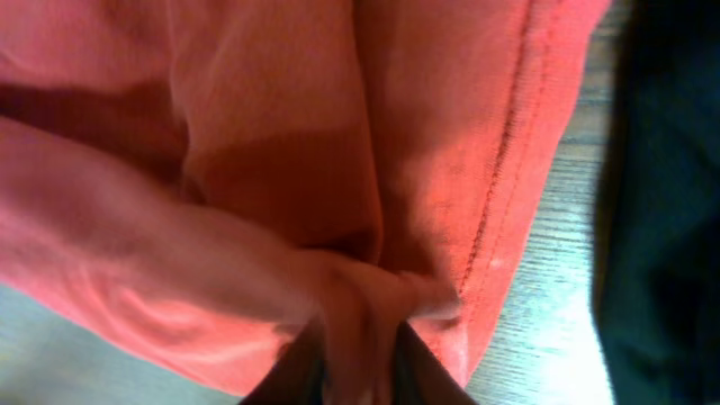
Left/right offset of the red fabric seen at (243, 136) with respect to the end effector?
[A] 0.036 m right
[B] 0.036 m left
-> [B]
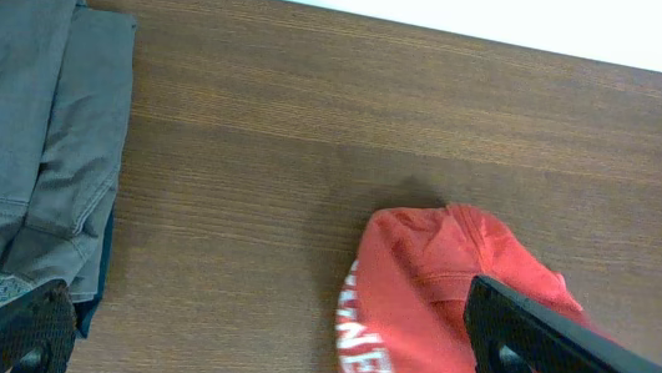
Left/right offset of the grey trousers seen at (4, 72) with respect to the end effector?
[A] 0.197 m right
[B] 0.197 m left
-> [B]
